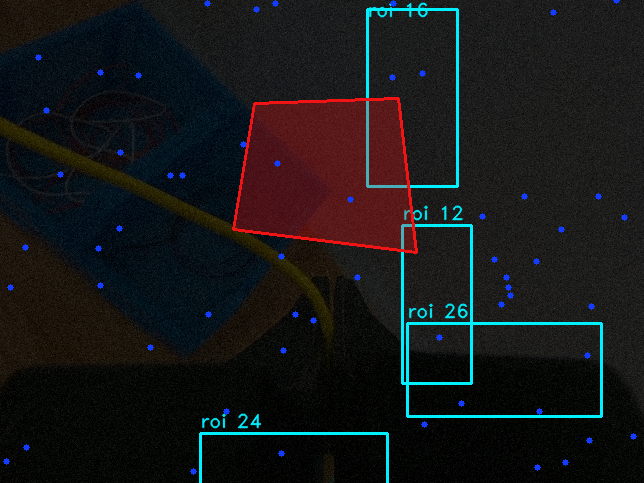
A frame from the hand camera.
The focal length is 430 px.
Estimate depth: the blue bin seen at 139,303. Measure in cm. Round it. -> 42cm
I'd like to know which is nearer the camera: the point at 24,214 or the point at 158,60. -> The point at 24,214
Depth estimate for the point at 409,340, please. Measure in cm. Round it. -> 65cm
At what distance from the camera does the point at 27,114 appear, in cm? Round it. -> 45cm
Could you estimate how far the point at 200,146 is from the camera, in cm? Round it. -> 47cm
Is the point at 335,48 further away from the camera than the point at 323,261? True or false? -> False
